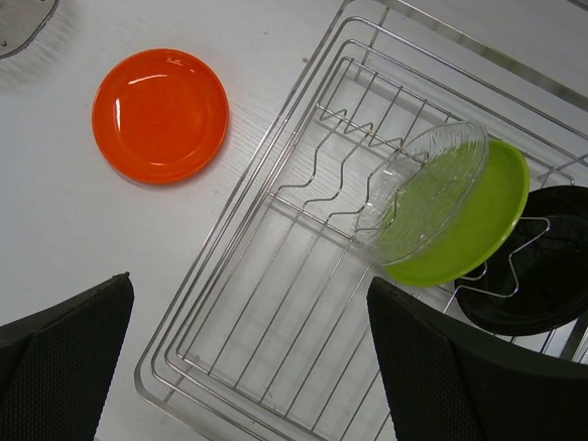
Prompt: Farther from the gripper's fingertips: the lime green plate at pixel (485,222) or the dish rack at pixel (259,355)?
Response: The dish rack

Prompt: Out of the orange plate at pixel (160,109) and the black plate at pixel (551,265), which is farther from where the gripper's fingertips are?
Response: The orange plate

